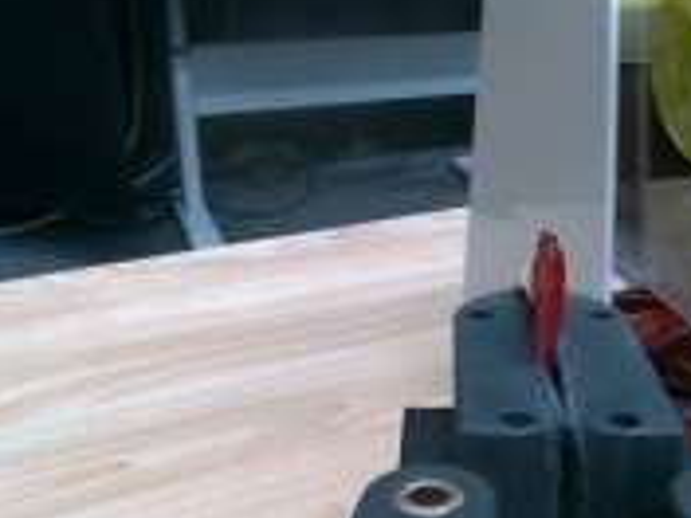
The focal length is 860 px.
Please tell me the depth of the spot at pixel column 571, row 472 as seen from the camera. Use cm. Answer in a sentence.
The spot at pixel column 571, row 472 is at a depth of 8.1 cm.

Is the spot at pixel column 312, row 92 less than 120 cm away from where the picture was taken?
no

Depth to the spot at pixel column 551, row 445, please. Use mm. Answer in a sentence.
The spot at pixel column 551, row 445 is at a depth of 79 mm.

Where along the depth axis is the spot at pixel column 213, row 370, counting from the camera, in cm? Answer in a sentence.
The z-distance from the camera to the spot at pixel column 213, row 370 is 42.4 cm.

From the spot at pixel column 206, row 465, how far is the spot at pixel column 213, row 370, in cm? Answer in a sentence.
Going straight from the spot at pixel column 206, row 465 to the spot at pixel column 213, row 370 covers 6.8 cm.

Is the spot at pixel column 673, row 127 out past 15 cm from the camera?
yes

